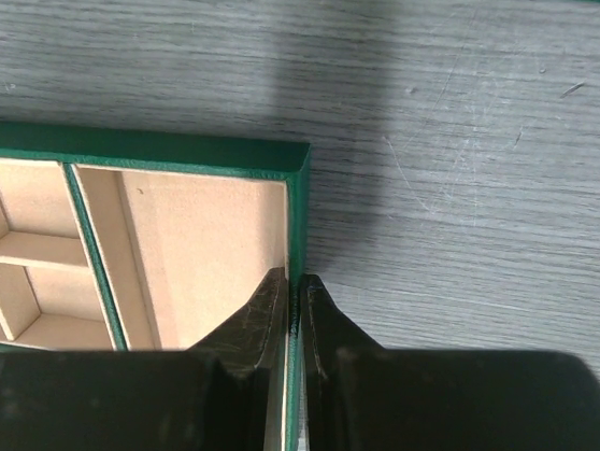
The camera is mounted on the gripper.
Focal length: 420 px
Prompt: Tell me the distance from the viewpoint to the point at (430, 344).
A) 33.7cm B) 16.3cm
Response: B

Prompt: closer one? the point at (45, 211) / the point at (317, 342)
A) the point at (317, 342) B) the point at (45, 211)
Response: A

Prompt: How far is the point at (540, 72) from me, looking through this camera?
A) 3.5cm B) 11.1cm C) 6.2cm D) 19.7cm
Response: B

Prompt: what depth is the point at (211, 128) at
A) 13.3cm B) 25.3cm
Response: A

